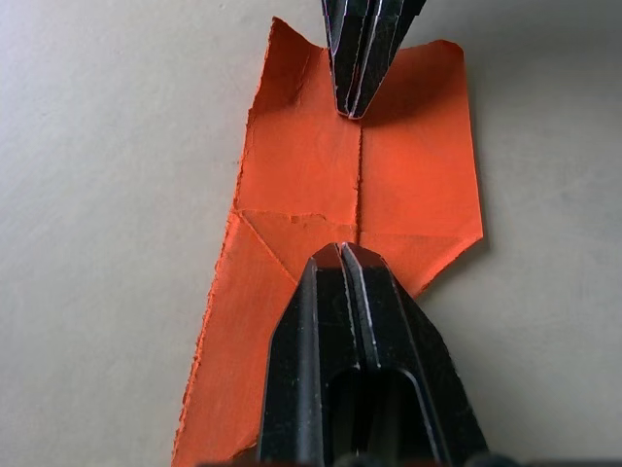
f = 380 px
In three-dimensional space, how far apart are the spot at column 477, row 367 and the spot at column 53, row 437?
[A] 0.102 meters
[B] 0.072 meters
A

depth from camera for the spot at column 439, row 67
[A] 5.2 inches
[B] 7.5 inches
A

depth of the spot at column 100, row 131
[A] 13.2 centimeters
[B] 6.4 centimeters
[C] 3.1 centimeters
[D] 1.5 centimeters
A

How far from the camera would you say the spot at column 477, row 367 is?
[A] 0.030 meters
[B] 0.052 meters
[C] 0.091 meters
C

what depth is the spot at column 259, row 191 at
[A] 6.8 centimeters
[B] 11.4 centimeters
B

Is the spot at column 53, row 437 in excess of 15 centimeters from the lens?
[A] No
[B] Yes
A

